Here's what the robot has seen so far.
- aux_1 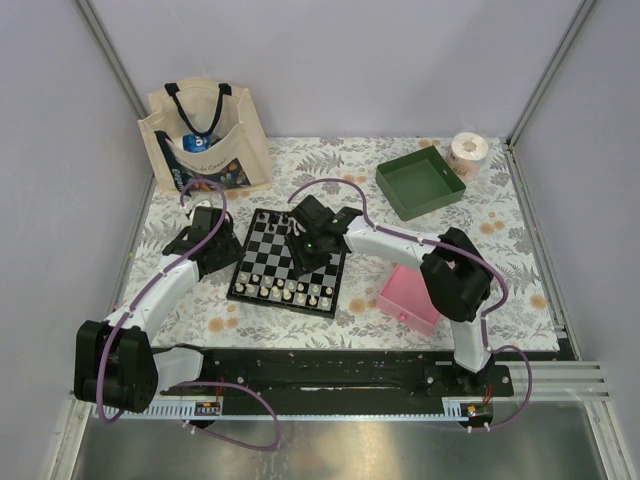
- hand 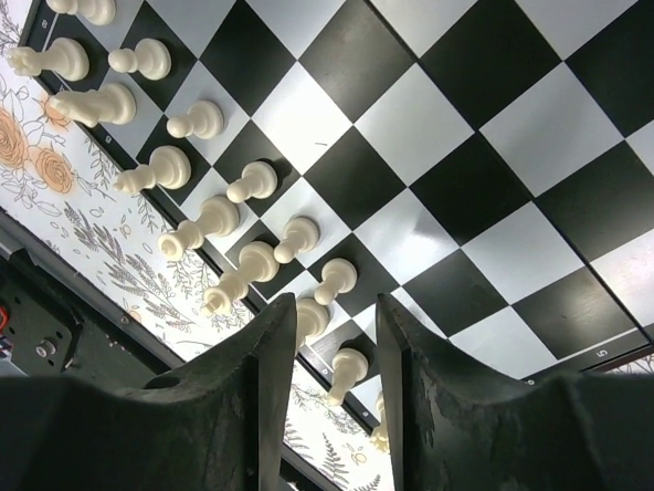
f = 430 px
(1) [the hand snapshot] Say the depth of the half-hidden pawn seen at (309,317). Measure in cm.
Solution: 20.2 centimetres
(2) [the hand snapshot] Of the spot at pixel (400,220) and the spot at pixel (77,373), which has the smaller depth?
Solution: the spot at pixel (400,220)
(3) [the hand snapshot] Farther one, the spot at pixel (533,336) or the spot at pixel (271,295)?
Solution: the spot at pixel (271,295)
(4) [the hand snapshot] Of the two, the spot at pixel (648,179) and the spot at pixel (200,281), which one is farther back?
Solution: the spot at pixel (200,281)
